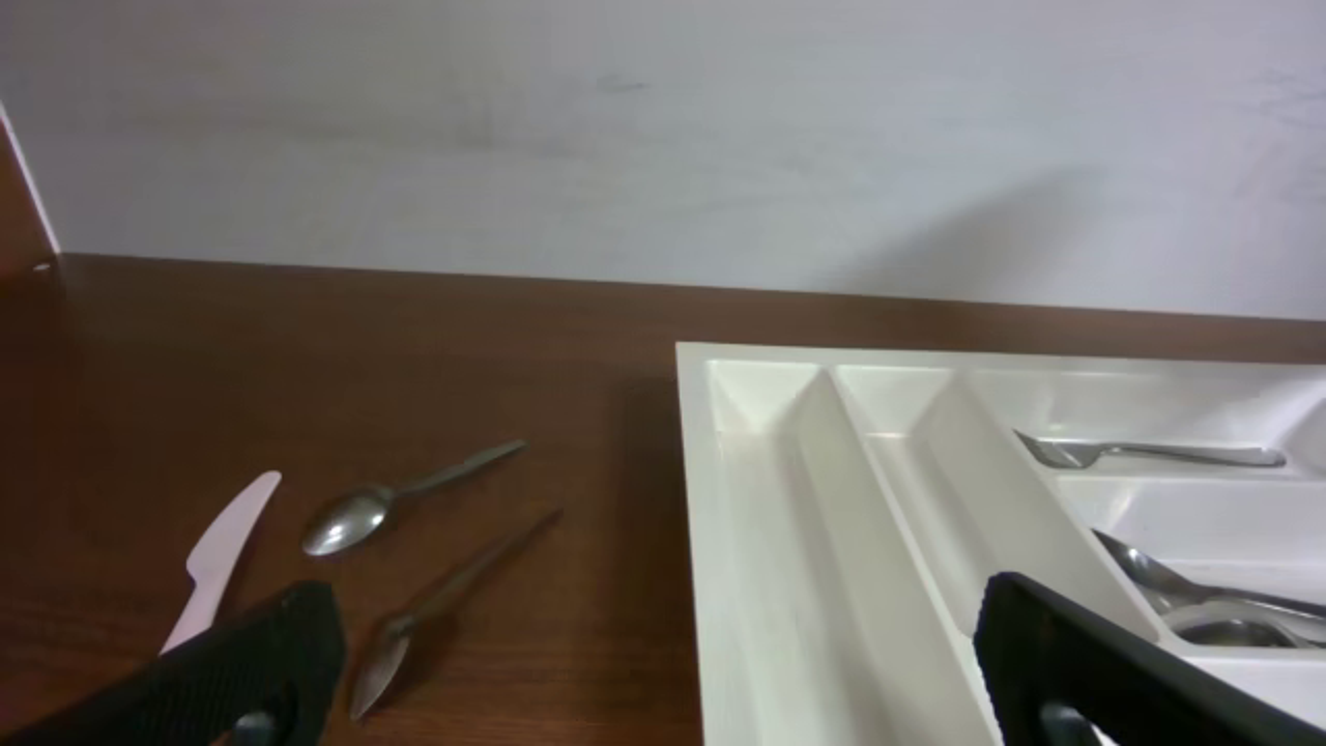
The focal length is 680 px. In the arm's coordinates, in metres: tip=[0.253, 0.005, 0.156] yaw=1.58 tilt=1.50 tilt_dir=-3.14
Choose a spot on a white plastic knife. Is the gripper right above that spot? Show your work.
White plastic knife: at (214, 556)
Spot straight below the gripper: below the image
Error right in the image ~ -0.204 m
Error up in the image ~ 0.163 m
Image right, in the arm's axes = (cos(yaw), sin(yaw)) = (cos(1.58), sin(1.58)) = (-0.009, 1.000)
Image up, in the arm's axes = (-sin(yaw), cos(yaw)) = (-1.000, -0.009)
Move = error right * image right + error up * image up = -0.204 * (-0.009, 1.000) + 0.163 * (-1.000, -0.009) = (-0.161, -0.205) m
Target = tip + move = (0.253, 0.005) + (-0.161, -0.205) = (0.092, -0.200) m
Distance to move = sqrt((-0.161)**2 + (-0.205)**2) = 0.261 m
Lined up (within 0.02 m)? 0.261 >= 0.02, so no
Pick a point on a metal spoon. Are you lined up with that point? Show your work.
Metal spoon: at (353, 517)
Spot straight below the gripper: below the image
Error right in the image ~ -0.142 m
Error up in the image ~ 0.181 m
Image right, in the arm's axes = (cos(yaw), sin(yaw)) = (cos(1.58), sin(1.58)) = (-0.009, 1.000)
Image up, in the arm's axes = (-sin(yaw), cos(yaw)) = (-1.000, -0.009)
Move = error right * image right + error up * image up = -0.142 * (-0.009, 1.000) + 0.181 * (-1.000, -0.009) = (-0.180, -0.144) m
Target = tip + move = (0.253, 0.005) + (-0.180, -0.144) = (0.073, -0.139) m
Distance to move = sqrt((-0.180)**2 + (-0.144)**2) = 0.231 m
Lined up (within 0.02 m)? 0.231 >= 0.02, so no
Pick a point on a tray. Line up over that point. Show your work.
Tray: at (873, 496)
Spot straight below the gripper: below the image
Error right in the image ~ 0.110 m
Error up in the image ~ 0.187 m
Image right, in the arm's axes = (cos(yaw), sin(yaw)) = (cos(1.58), sin(1.58)) = (-0.009, 1.000)
Image up, in the arm's axes = (-sin(yaw), cos(yaw)) = (-1.000, -0.009)
Move = error right * image right + error up * image up = 0.110 * (-0.009, 1.000) + 0.187 * (-1.000, -0.009) = (-0.188, 0.108) m
Target = tip + move = (0.253, 0.005) + (-0.188, 0.108) = (0.065, 0.113) m
Distance to move = sqrt((-0.188)**2 + 0.108**2) = 0.217 m
Lined up before the move (within 0.02 m)? 0.217 >= 0.02, so no
